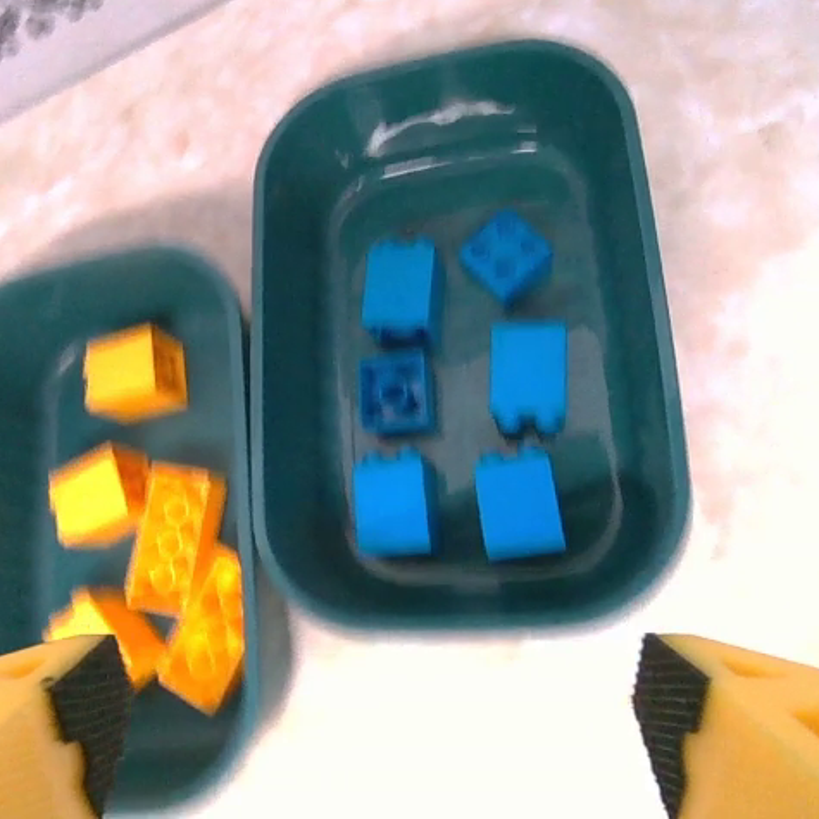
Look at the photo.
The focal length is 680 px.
- Out of the blue lego seen at (x=514, y=487) and the smooth plastic tub seen at (x=419, y=147), which is the smaller object in actual size?
[A] the smooth plastic tub
[B] the blue lego
- [B] the blue lego
- Is the blue brick seen at (x=526, y=349) less wide than 8 cm?
[A] Yes
[B] No
- [A] Yes
- In the frame, which way do you look from the blue brick seen at (x=526, y=349) to find the smooth plastic tub seen at (x=419, y=147): down or up?
[A] down
[B] up
- [B] up
